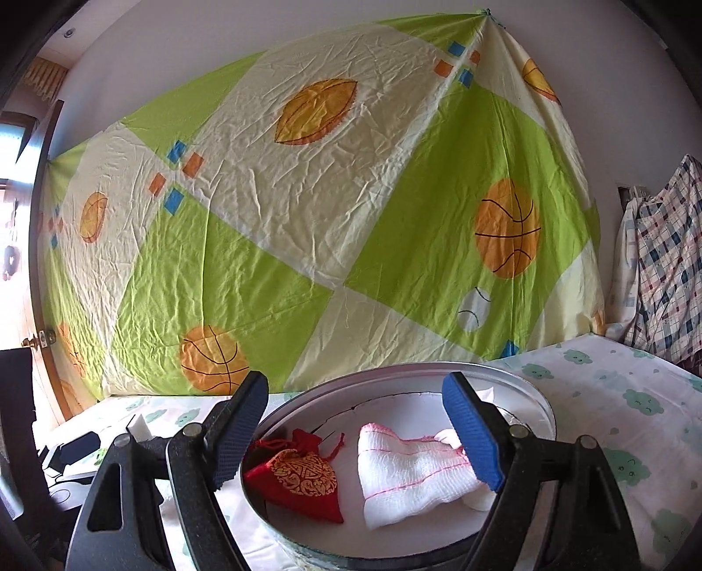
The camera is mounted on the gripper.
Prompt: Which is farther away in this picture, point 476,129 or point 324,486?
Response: Point 476,129, I'd say.

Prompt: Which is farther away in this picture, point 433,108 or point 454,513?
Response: Point 433,108, I'd say.

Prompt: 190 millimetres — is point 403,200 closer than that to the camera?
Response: no

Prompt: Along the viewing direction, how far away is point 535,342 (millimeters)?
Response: Close to 405 millimetres.

